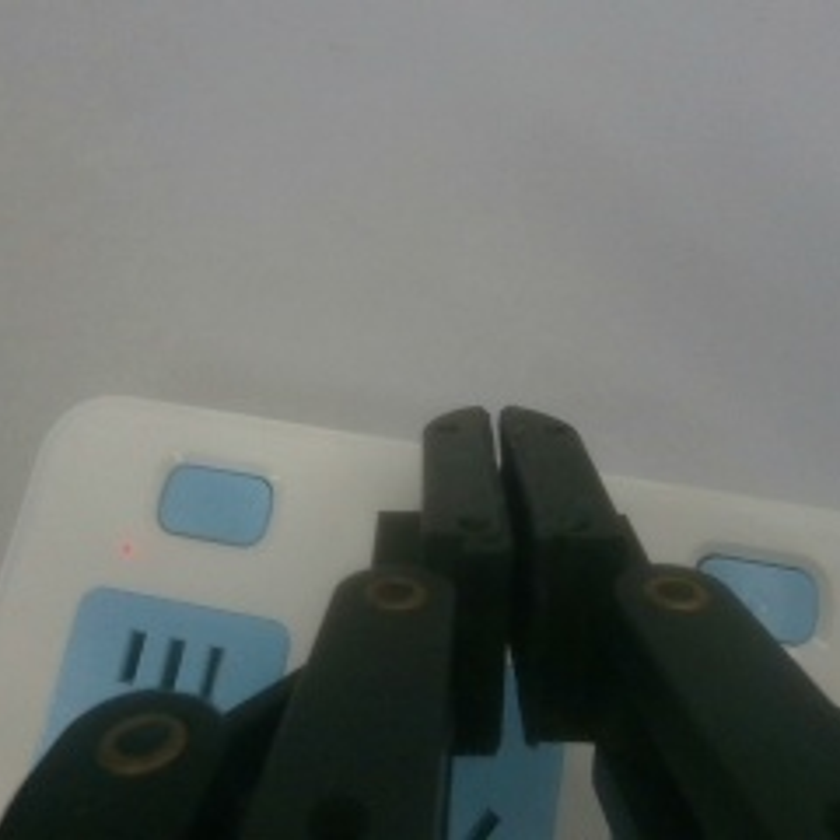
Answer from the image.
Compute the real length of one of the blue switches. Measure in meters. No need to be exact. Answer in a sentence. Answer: Tip to tip, one of the blue switches measures about 0.02 meters.
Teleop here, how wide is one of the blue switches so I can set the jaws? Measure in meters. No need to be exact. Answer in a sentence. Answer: A grasp on one of the blue switches requires a jaw opening of about 0.01 meters.
